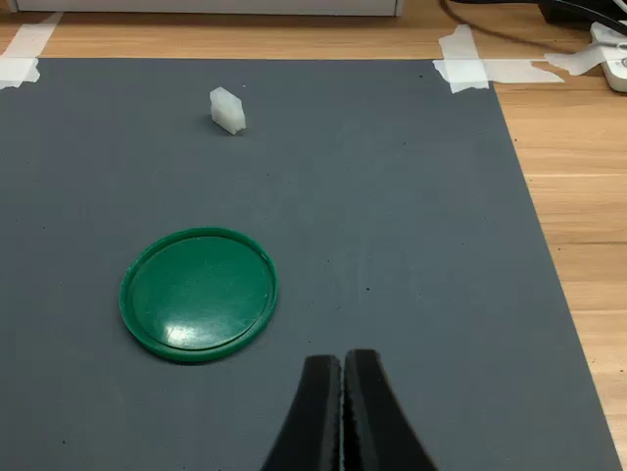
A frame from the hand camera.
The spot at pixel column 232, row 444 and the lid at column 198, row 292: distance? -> My estimate is 8.7 cm.
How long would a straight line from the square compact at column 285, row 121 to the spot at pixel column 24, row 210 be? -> There isn't a square compact in this view.
